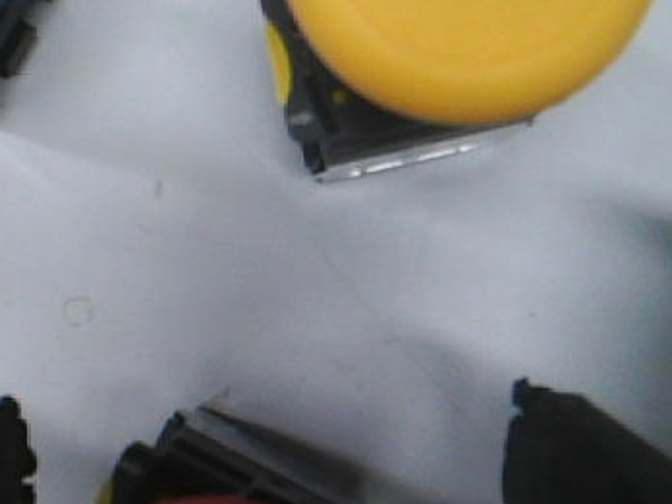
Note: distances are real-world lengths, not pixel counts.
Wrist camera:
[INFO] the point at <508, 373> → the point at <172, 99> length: 76 mm
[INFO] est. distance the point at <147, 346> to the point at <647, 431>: 88 mm
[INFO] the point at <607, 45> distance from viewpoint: 97 mm
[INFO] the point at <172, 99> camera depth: 167 mm
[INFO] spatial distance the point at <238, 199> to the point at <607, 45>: 84 mm
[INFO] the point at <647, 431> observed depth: 169 mm
